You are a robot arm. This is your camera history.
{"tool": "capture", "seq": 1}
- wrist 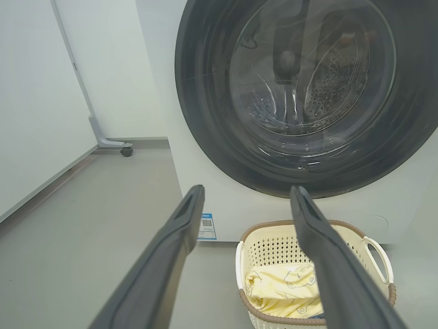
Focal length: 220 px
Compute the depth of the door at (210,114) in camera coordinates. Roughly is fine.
~43cm.
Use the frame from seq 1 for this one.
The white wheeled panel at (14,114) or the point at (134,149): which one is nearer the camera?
The white wheeled panel at (14,114).
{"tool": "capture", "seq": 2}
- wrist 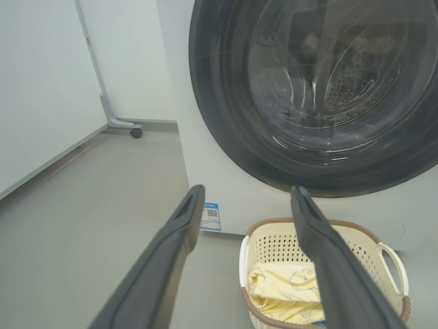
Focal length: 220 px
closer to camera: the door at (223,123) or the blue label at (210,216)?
The door.
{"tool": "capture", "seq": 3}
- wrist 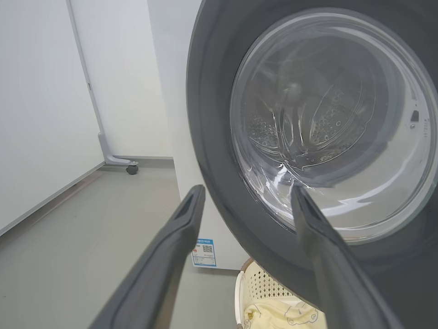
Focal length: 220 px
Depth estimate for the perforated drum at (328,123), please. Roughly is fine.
~44cm.
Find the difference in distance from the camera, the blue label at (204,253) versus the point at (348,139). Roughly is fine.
~18cm.
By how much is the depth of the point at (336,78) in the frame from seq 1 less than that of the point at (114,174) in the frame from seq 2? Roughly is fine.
56cm.
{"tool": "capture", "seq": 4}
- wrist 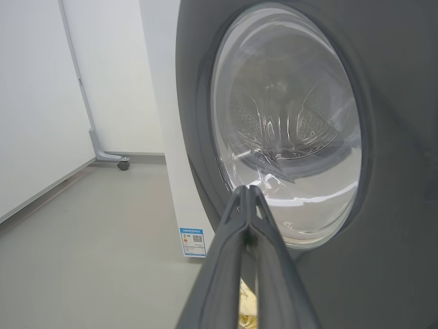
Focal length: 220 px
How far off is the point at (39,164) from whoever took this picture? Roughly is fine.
~99cm.
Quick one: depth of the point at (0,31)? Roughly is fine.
~80cm.
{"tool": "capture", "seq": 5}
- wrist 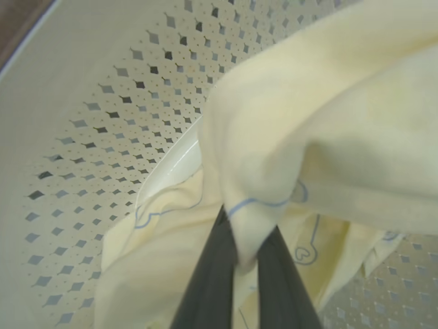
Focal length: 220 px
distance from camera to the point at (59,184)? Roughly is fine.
~15cm.
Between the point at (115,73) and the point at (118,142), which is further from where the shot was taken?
The point at (118,142).
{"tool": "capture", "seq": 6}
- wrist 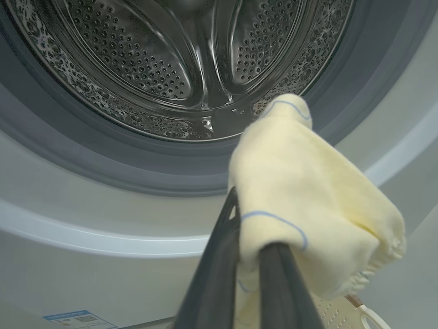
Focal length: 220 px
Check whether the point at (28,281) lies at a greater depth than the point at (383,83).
Yes.
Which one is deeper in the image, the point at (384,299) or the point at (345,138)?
The point at (384,299).
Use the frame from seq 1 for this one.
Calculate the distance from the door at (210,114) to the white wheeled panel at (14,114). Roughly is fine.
~84cm.
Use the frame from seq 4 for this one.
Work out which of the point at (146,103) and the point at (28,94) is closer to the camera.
The point at (28,94).
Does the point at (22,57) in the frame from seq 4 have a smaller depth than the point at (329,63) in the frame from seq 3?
No.
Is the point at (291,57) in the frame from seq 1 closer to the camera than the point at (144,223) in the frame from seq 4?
Yes.
